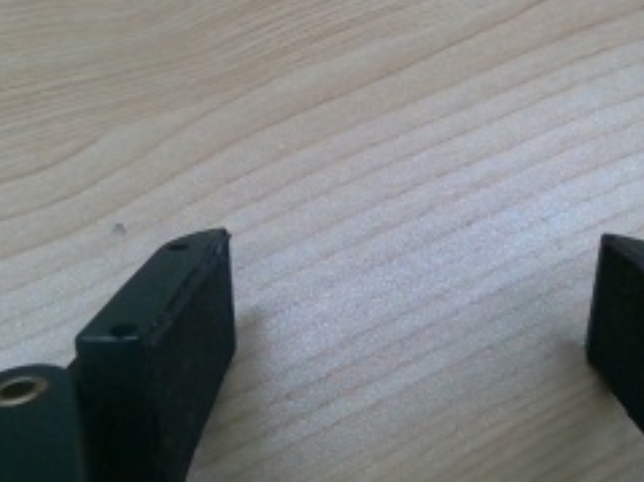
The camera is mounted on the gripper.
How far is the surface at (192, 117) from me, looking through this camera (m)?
About 0.134 metres
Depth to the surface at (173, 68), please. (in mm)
About 142 millimetres
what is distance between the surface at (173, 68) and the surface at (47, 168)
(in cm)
About 3.7 centimetres
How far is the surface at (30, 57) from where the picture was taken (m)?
About 0.145 metres
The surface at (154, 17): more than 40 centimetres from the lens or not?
No
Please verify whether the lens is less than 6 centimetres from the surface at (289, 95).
No
